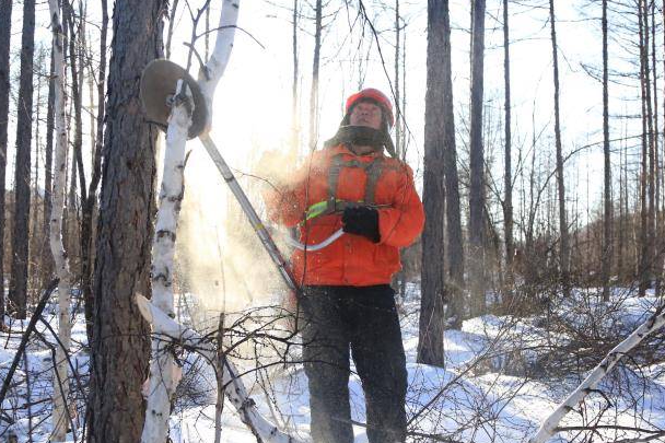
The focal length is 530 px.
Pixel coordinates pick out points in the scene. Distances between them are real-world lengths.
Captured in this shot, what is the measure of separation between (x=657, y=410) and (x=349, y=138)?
3842mm

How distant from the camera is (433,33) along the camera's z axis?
5.61 m

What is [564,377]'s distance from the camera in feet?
17.0

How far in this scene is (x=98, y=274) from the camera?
2061mm

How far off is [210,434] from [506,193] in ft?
29.9

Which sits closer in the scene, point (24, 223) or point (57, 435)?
point (57, 435)

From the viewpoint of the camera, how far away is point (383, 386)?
252cm

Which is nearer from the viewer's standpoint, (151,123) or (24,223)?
(151,123)

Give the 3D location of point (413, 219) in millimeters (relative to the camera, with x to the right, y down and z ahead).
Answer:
(400, -10, 2576)

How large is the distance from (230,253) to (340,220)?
2.03 feet

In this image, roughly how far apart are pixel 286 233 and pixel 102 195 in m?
0.96

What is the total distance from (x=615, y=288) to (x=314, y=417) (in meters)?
9.70

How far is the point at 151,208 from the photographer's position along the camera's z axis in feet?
6.98

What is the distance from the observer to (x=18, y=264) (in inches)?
345

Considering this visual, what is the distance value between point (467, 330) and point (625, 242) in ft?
58.0

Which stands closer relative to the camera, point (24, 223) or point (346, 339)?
point (346, 339)

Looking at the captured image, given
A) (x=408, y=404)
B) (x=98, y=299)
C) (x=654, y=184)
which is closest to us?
(x=98, y=299)

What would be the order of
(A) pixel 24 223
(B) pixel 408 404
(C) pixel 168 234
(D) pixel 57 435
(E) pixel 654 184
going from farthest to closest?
(E) pixel 654 184 → (A) pixel 24 223 → (B) pixel 408 404 → (D) pixel 57 435 → (C) pixel 168 234

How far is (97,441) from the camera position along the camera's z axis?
6.58 feet

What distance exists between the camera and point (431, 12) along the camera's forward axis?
222 inches

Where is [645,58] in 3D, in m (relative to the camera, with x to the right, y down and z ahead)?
(8.17, -4.24, 13.71)

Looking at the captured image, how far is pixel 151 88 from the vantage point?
1815 millimetres

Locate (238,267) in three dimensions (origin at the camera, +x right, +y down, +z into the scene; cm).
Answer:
(-49, 24, 278)
